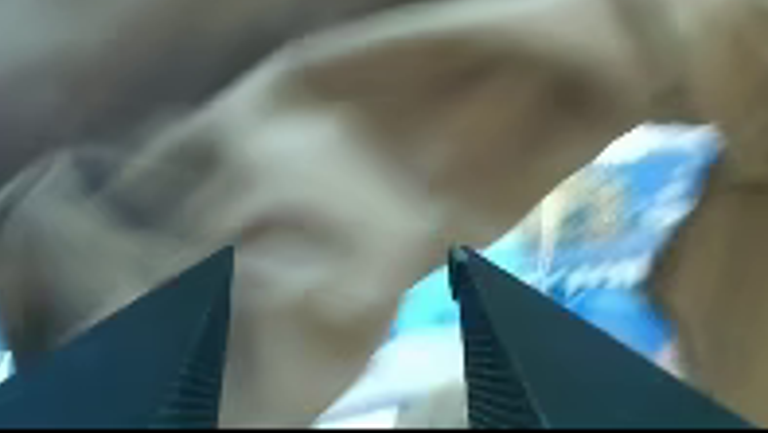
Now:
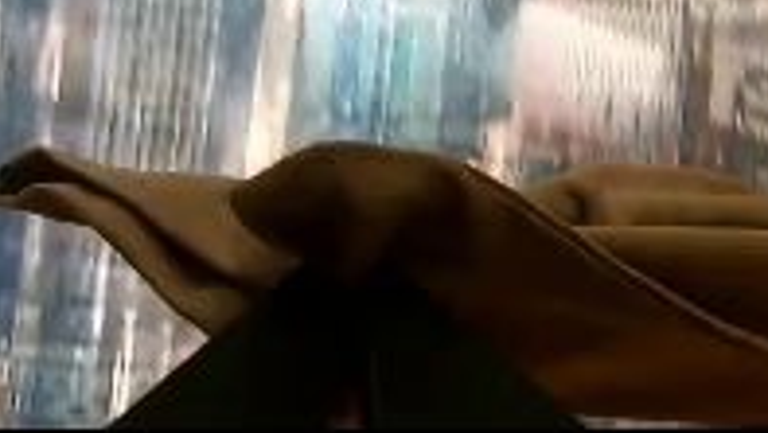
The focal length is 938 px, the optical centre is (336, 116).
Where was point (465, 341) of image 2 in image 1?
on the gripper
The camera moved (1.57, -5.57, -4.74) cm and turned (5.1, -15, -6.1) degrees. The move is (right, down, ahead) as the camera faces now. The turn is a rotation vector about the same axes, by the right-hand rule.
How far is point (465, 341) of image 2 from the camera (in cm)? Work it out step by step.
In image 1: it moves with the camera, so can't triangulate
Depth by eye ≈ 12.4 cm
